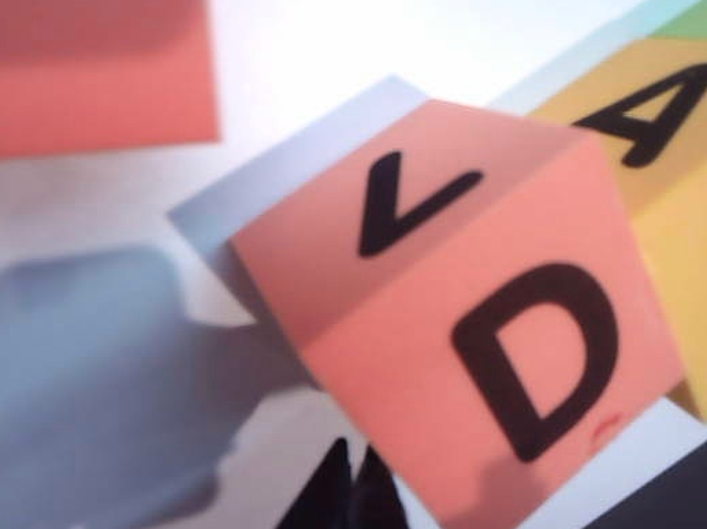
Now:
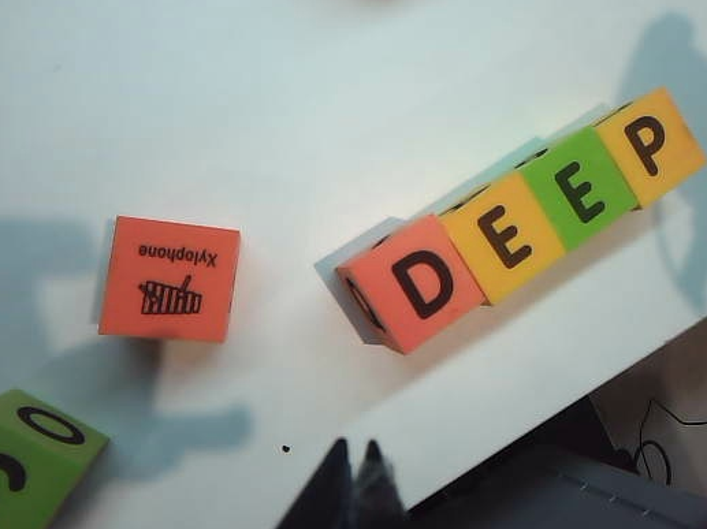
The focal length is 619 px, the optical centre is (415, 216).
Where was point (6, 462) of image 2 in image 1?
out of view
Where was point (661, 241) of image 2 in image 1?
out of view
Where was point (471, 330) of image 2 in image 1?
hidden
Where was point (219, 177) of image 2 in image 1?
out of view
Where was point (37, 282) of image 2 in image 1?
out of view
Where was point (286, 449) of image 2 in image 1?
out of view
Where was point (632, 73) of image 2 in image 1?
out of view
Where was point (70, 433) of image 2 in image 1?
out of view
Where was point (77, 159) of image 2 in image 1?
out of view
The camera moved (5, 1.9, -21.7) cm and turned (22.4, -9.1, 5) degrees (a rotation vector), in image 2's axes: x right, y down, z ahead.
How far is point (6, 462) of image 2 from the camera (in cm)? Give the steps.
In image 1: out of view, so can't triangulate
Estimated depth ≈ 24.9 cm
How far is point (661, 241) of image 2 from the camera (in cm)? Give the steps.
In image 1: out of view, so can't triangulate
Estimated depth ≈ 39.2 cm
